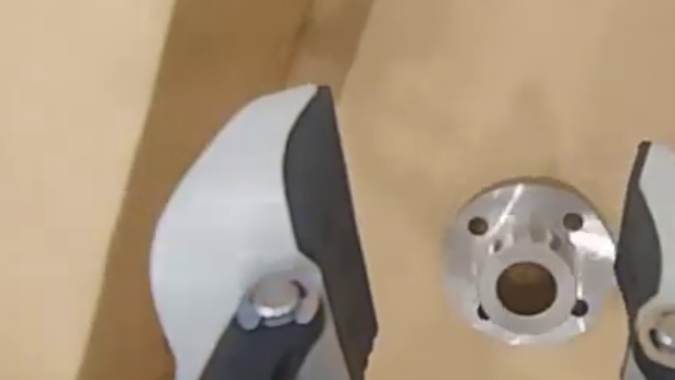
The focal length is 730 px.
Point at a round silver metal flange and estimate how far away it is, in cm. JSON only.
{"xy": [525, 256], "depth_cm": 22.3}
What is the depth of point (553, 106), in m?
0.22
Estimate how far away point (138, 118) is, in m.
0.17
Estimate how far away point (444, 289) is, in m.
0.24
